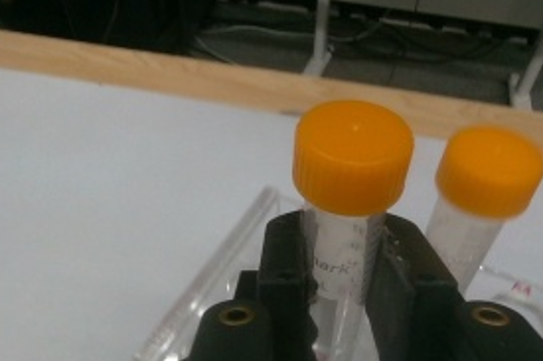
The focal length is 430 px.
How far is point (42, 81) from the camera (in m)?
0.332
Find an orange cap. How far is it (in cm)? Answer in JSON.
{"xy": [352, 152], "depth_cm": 6.0}
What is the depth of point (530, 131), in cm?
34.7
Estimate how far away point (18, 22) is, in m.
1.312
